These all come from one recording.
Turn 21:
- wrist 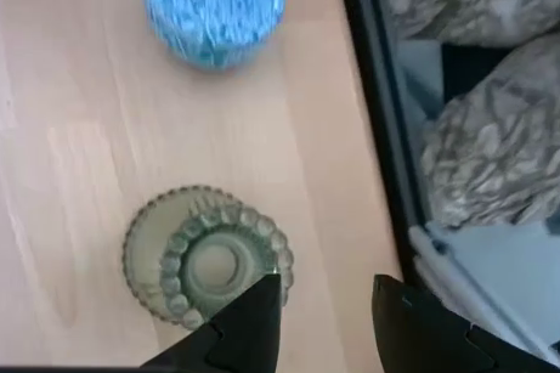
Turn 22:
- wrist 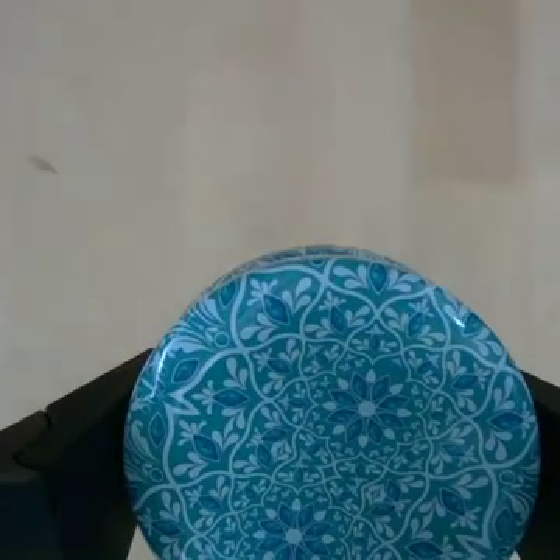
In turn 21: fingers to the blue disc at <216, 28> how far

Around 12.8 cm

